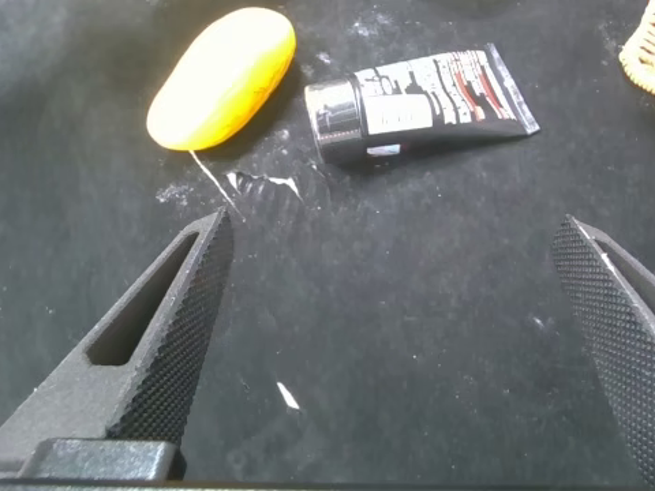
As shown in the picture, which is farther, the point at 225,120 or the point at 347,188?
the point at 225,120

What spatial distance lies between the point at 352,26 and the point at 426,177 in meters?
0.145

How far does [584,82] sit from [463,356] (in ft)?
0.591

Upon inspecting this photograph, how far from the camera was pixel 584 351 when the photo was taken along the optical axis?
20.4cm

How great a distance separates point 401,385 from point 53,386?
0.581 feet

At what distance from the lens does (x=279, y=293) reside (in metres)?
0.267

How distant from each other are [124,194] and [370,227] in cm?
18.8

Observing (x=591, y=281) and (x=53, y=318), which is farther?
(x=53, y=318)

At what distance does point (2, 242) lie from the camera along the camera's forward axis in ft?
1.175

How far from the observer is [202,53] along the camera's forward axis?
0.985 feet

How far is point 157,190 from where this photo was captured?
1.068ft

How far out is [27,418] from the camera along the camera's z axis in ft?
0.240

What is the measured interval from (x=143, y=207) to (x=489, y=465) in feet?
0.891

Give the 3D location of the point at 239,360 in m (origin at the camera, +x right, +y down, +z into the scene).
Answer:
(-0.050, 0.066, 0.259)

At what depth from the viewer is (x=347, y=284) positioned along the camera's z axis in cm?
25.6

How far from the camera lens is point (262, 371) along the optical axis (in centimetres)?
25.2

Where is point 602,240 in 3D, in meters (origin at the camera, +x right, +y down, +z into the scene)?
(0.067, -0.001, 0.104)

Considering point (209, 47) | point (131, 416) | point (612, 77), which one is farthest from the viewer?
point (209, 47)

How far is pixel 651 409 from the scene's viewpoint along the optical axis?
7.9 centimetres

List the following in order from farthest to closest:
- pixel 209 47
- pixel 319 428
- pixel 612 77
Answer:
pixel 209 47 > pixel 612 77 > pixel 319 428

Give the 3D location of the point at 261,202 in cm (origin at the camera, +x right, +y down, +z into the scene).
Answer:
(-4.3, -2.8, 29.6)

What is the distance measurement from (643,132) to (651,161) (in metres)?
0.019

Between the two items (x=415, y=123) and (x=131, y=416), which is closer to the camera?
(x=131, y=416)
